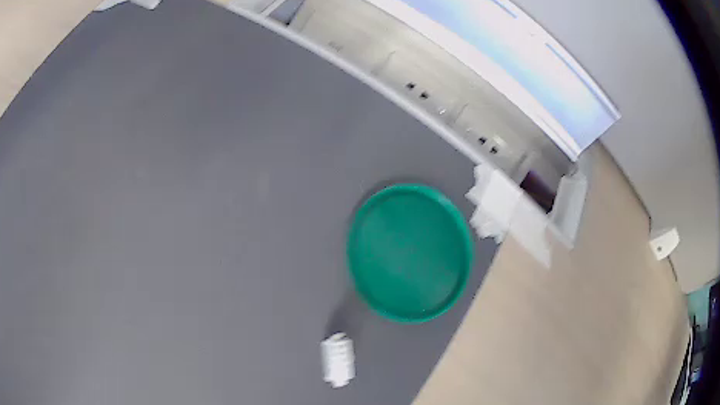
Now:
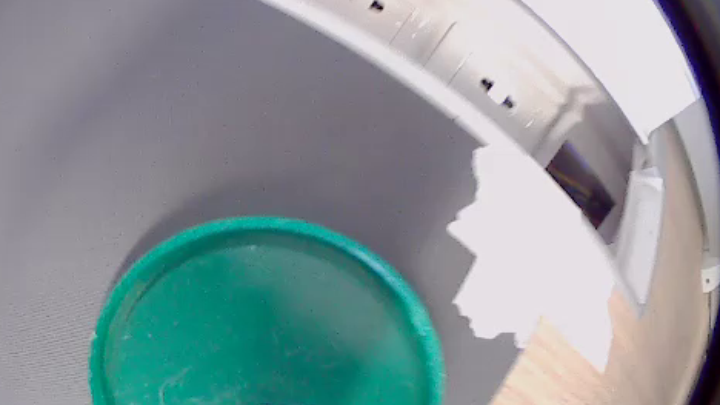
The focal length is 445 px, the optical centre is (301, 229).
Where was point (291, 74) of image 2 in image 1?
[410, 138]
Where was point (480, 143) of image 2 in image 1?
[477, 164]
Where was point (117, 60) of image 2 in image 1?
[342, 122]
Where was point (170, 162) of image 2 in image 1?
[372, 166]
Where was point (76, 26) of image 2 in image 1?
[312, 99]
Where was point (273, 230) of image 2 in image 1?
[411, 190]
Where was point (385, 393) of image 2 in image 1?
[450, 252]
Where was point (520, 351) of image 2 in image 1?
[498, 245]
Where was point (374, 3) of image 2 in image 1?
[423, 94]
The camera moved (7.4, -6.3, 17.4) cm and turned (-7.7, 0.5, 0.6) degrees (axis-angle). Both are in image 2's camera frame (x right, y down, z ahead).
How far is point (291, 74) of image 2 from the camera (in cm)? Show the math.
Match in image 1: (410, 138)
Lens distortion: too large to triangulate
Estimated depth ~ 10.6 cm
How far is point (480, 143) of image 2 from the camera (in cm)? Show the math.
Match in image 1: (477, 164)
Lens distortion: too large to triangulate
Estimated depth ~ 11.0 cm
